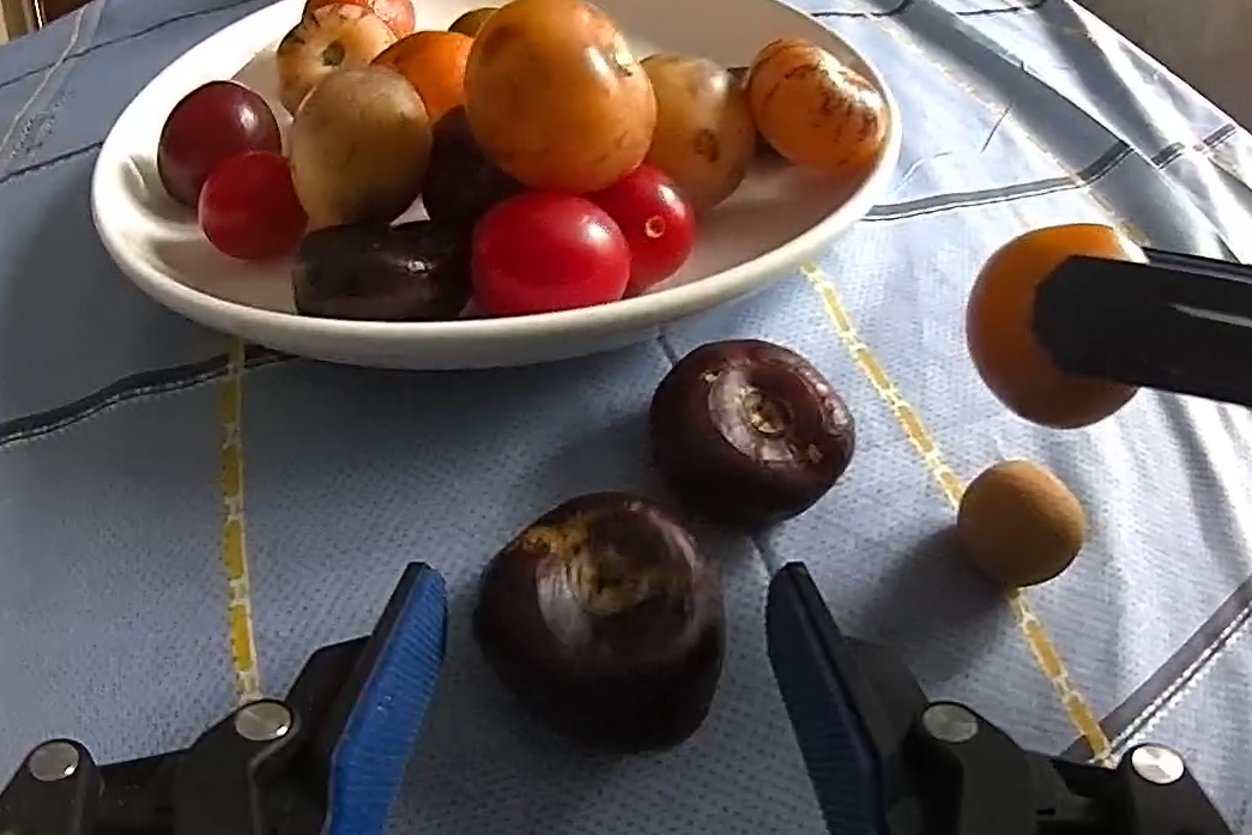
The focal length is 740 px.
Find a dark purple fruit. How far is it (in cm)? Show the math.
Pixel: (604, 616)
Edges: (510, 690), (712, 568)
Size in the image = √((712 − 510)² + (690 − 568)²) = 236 px
Physical size ≈ 4.0 cm
Depth = focal length × physical size / size in the image = 740 × 4.0 / 236 = 12.5 cm
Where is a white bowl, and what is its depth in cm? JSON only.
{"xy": [772, 256], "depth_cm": 14.8}
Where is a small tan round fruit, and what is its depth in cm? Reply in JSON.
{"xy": [1020, 524], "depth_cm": 12.9}
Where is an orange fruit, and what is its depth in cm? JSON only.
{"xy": [1023, 340], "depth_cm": 10.9}
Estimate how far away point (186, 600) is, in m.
0.134
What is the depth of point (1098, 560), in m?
0.145
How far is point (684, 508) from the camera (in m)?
0.151
